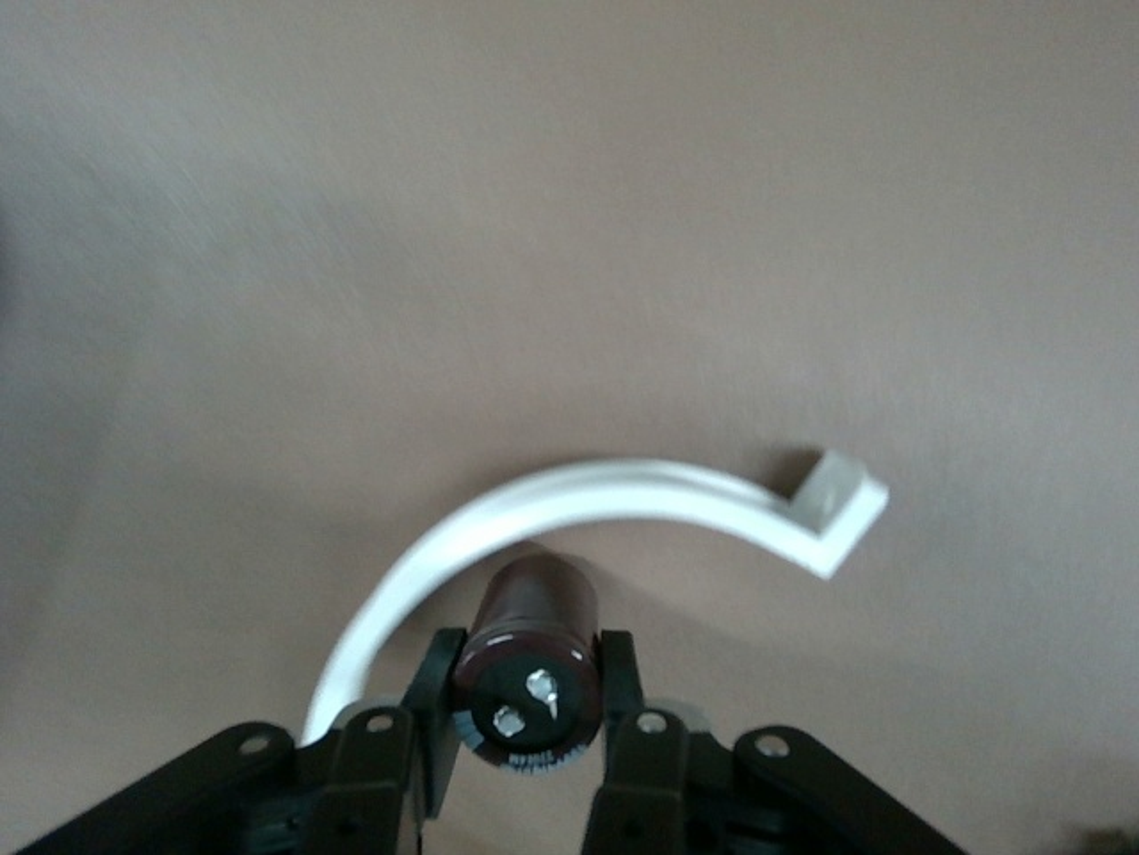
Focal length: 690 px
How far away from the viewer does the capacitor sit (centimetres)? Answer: Around 13 cm.
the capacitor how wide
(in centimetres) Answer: I'd estimate 3 cm.
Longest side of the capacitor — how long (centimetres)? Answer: Roughly 5 cm at its longest.
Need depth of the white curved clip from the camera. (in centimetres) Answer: Close to 16 cm.
